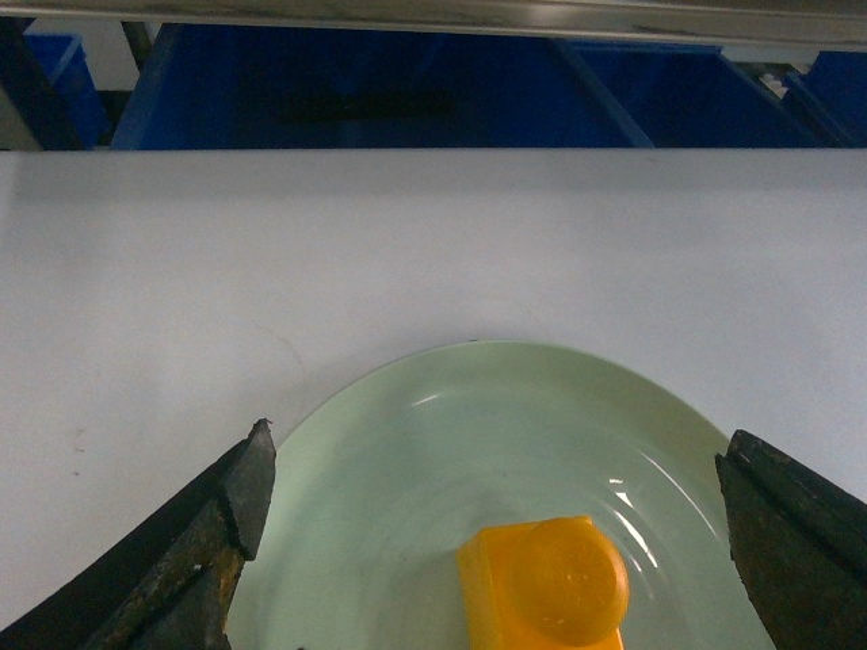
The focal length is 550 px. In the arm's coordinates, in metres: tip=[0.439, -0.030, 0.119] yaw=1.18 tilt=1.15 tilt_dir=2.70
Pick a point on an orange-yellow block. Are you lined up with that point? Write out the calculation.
Orange-yellow block: at (546, 582)
Spot straight below the gripper: (448, 562)
Offset right in the image ≈ 0.015 m
Offset up in the image ≈ -0.016 m
Image right, in the arm's axes = (cos(yaw), sin(yaw)) = (cos(1.18), sin(1.18)) = (0.381, 0.925)
Image up, in the arm's axes = (-sin(yaw), cos(yaw)) = (-0.925, 0.381)
Move = offset right * image right + offset up * image up = 0.015 * (0.381, 0.925) + (-0.016) * (-0.925, 0.381) = (0.021, 0.008) m
Target = tip + move = (0.439, -0.030) + (0.021, 0.008) = (0.460, -0.022) m
Distance to move = sqrt(0.021^2 + 0.008^2) = 0.022 m
Lined up (within 0.02 m)? 0.022 >= 0.02, so no
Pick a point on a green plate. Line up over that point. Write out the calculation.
Green plate: at (462, 439)
Spot straight below the gripper: (448, 562)
Offset right in the image ≈ 0.006 m
Offset up in the image ≈ 0.039 m
Image right, in the arm's axes = (cos(yaw), sin(yaw)) = (cos(1.18), sin(1.18)) = (0.381, 0.925)
Image up, in the arm's axes = (-sin(yaw), cos(yaw)) = (-0.925, 0.381)
Move = offset right * image right + offset up * image up = 0.006 * (0.381, 0.925) + 0.039 * (-0.925, 0.381) = (-0.034, 0.020) m
Target = tip + move = (0.439, -0.030) + (-0.034, 0.020) = (0.405, -0.010) m
Distance to move = sqrt((-0.034)^2 + 0.020^2) = 0.039 m
Lined up before moving (within 0.02 m)? 0.039 >= 0.02, so no
